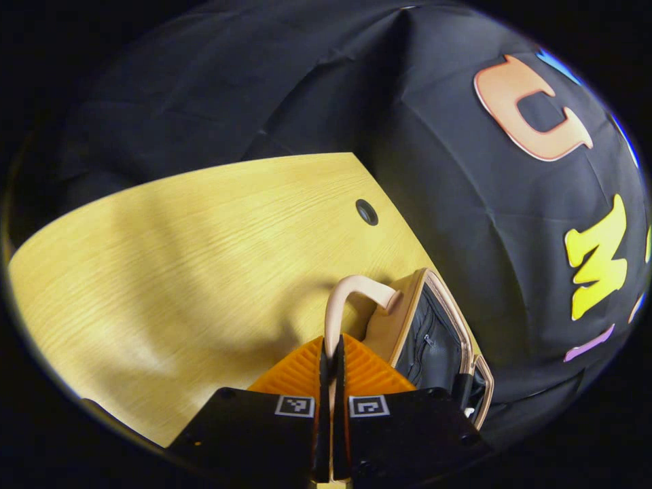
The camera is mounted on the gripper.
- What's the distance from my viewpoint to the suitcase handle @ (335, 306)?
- 136 mm.
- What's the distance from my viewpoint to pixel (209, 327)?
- 113 mm.
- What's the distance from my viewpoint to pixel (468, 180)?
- 341 mm.
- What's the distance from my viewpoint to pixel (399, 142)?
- 374 mm.
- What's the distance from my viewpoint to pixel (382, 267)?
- 288 mm.
